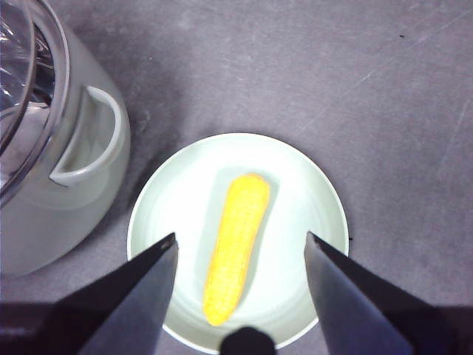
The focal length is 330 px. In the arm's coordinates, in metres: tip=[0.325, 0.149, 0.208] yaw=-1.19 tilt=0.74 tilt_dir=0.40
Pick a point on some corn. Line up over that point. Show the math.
Corn: at (237, 243)
Where the gripper would land: (243, 274)
Offset right in the image ≈ -0.005 m
Offset up in the image ≈ 0.026 m
Image right, in the arm's axes = (cos(yaw), sin(yaw)) = (cos(-1.19), sin(-1.19)) = (0.372, -0.928)
Image up, in the arm's axes = (-sin(yaw), cos(yaw)) = (0.928, 0.372)
Move = offset right × image right + offset up × image up = -0.005 × (0.372, -0.928) + 0.026 × (0.928, 0.372) = (0.022, 0.014) m
Target = tip + move = (0.325, 0.149) + (0.022, 0.014) = (0.347, 0.163) m
Length of the move = √(0.022² + 0.014²) = 0.026 m
Lined up before moving (within 0.02 m)? 0.026 ≥ 0.02, so no
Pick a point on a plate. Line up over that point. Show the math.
Plate: at (317, 199)
Where the gripper would land: (243, 274)
Offset right in the image ≈ 0.071 m
Offset up in the image ≈ 0.073 m
Image right, in the arm's axes = (cos(yaw), sin(yaw)) = (cos(-1.19), sin(-1.19)) = (0.372, -0.928)
Image up, in the arm's axes = (-sin(yaw), cos(yaw)) = (0.928, 0.372)
Move = offset right × image right + offset up × image up = 0.071 × (0.372, -0.928) + 0.073 × (0.928, 0.372) = (0.094, -0.039) m
Target = tip + move = (0.325, 0.149) + (0.094, -0.039) = (0.419, 0.110) m
Length of the move = √(0.094² + (-0.039)²) = 0.102 m
Lined up before moving (within 0.02 m)? 0.102 ≥ 0.02, so no
